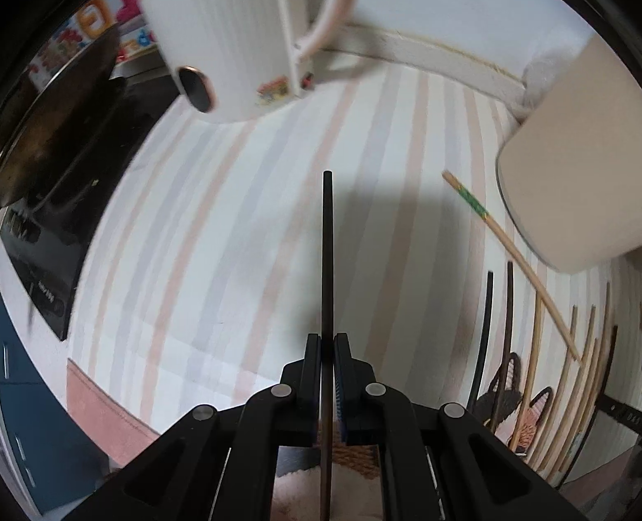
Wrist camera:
### I'm wondering how far the striped tablecloth at [199, 242] is from the dark chopstick at [328, 258].
The vector from the dark chopstick at [328, 258] to the striped tablecloth at [199, 242] has a length of 11.4 cm.

### Which one is more distant from the lens: point [291, 194] or the dark chopstick at [328, 258]?
From the camera's viewpoint, the farther of point [291, 194] and the dark chopstick at [328, 258] is point [291, 194].

### Are the camera and the striped tablecloth at [199, 242] more than 10 cm apart? (Y/N)
Y

### What distance separates point [174, 437] from the camera?
Point [174, 437] sits 4.8 cm from the camera.

### If I'm looking through this camera, how far away is point [123, 168]?
Looking through the camera, point [123, 168] is about 22.1 cm away.

### If I'm looking through this camera, how far away is point [434, 281]?
As far as I can tell, point [434, 281] is 16.8 cm from the camera.

### From the viewpoint of this shot, is point [212, 179] under 40 cm away? (Y/N)
Y

### How far is point [407, 285] from me, looking through this camera?
From the viewpoint of this photo, point [407, 285] is 16.8 cm away.

